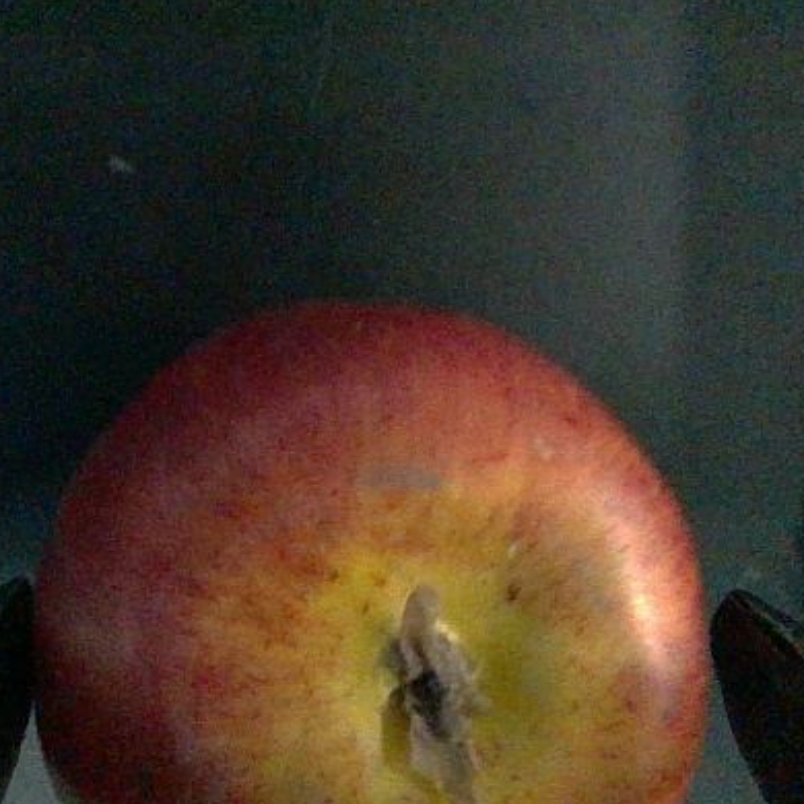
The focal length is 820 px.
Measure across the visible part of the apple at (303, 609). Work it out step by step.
Physical size ≈ 6.8 cm
Edges: (38, 609), (704, 609)
Apparent size = 704 − 38 = 666 px
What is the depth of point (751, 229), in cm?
14.6
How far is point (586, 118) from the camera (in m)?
0.143
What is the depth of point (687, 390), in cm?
14.4
